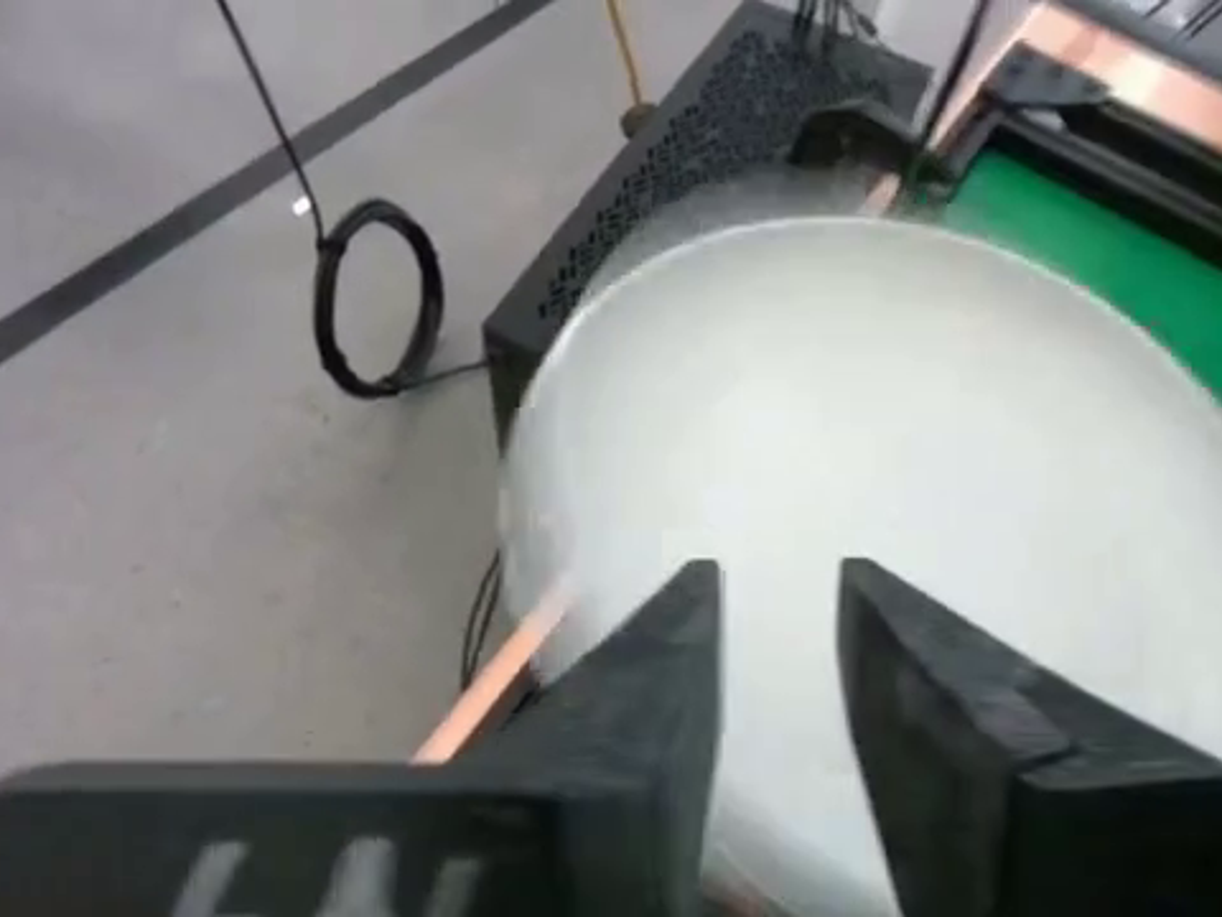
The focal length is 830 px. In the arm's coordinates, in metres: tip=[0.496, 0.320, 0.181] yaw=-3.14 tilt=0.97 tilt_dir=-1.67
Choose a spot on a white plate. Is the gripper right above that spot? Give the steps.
White plate: pixel (907, 510)
Where the gripper would land: (696, 790)
Gap right in the picture ~ 0.062 m
Gap up in the picture ~ 0.082 m
Picture right, in the arm's axes = (cos(yaw), sin(yaw)) = (cos(-3.14), sin(-3.14)) = (-1.000, -0.002)
Picture up, in the arm's axes = (-sin(yaw), cos(yaw)) = (0.002, -1.000)
Move = gap right * picture right + gap up * picture up = 0.062 * (-1.000, -0.002) + 0.082 * (0.002, -1.000) = (-0.062, -0.082) m
Target = tip + move = (0.496, 0.320) + (-0.062, -0.082) = (0.434, 0.238) m
Distance to move = sqrt((-0.062)**2 + (-0.082)**2) = 0.103 m
Lined up (within 0.02 m)? 0.103 >= 0.02, so no
